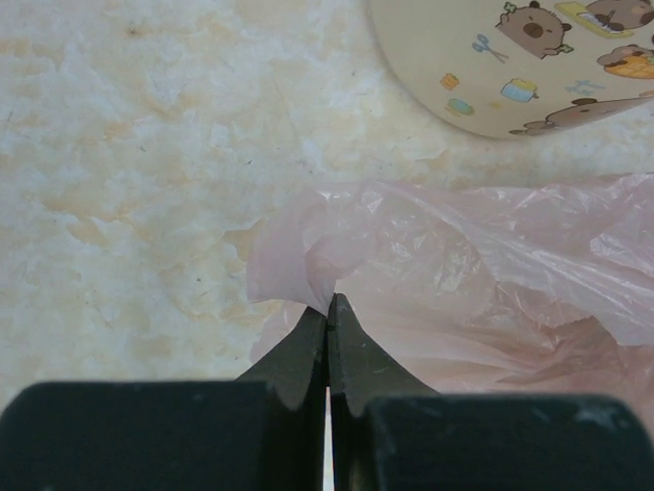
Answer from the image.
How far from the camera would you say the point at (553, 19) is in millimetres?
Around 177mm
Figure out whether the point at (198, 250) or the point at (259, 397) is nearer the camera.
The point at (259, 397)
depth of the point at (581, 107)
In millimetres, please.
Around 237mm
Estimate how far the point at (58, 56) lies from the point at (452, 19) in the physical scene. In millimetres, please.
Around 263mm
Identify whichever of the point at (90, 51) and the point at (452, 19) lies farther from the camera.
The point at (90, 51)
